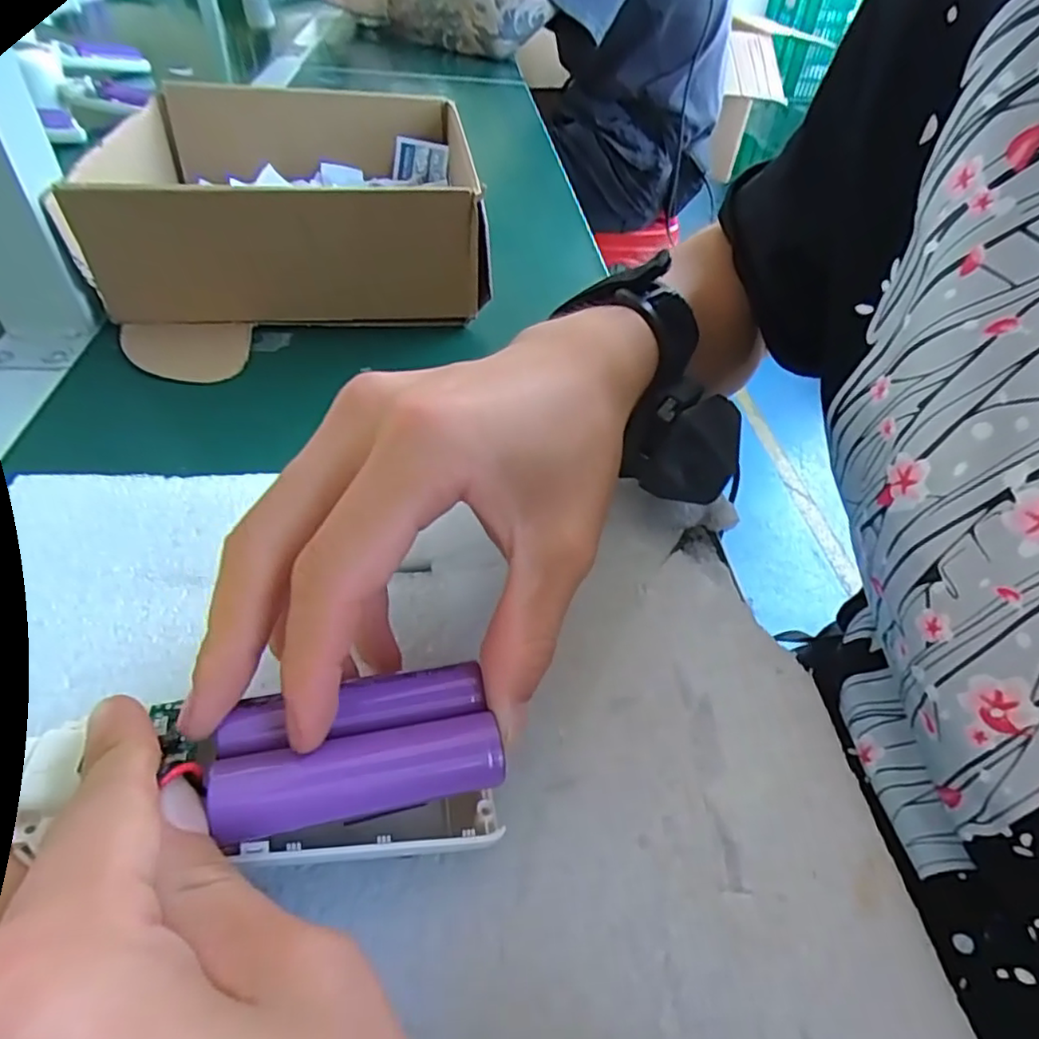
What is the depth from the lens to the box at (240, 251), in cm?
40.0
